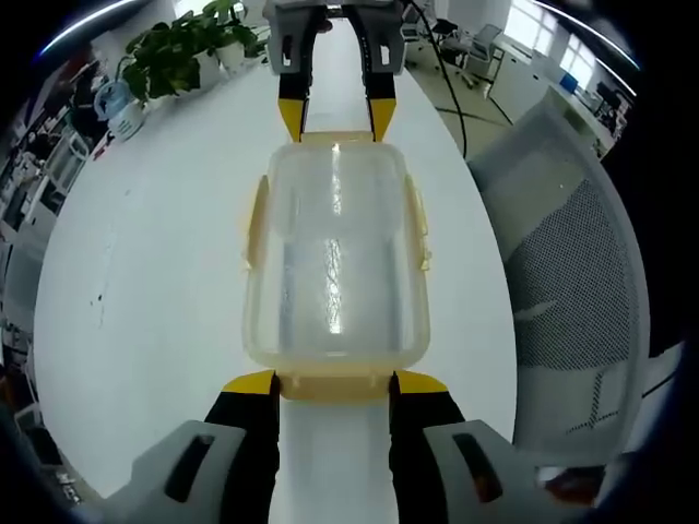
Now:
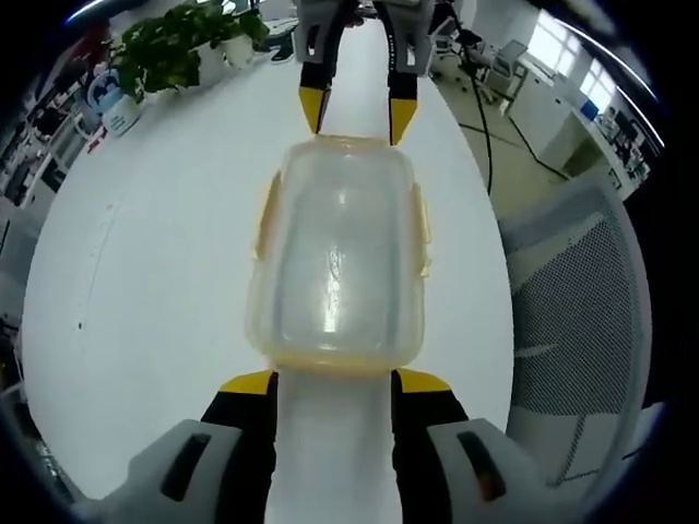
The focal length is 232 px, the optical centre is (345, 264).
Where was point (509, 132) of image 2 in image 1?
[492, 113]
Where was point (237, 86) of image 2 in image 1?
[233, 88]
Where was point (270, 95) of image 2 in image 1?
[264, 92]
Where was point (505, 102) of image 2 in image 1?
[486, 85]
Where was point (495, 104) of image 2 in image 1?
[476, 87]
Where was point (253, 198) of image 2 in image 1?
[262, 164]
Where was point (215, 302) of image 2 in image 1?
[234, 241]
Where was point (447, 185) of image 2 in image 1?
[419, 141]
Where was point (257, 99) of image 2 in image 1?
[253, 96]
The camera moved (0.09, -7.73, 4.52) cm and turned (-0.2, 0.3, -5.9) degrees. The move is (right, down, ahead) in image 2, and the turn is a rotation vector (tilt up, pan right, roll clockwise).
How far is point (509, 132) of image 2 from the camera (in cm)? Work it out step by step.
Same point in image 1: (492, 113)
Lens distortion: too large to triangulate
Depth by eye ≈ 159.9 cm
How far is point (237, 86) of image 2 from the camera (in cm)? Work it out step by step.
Same point in image 1: (233, 88)
Lens distortion: too large to triangulate
Depth by eye ≈ 35.1 cm
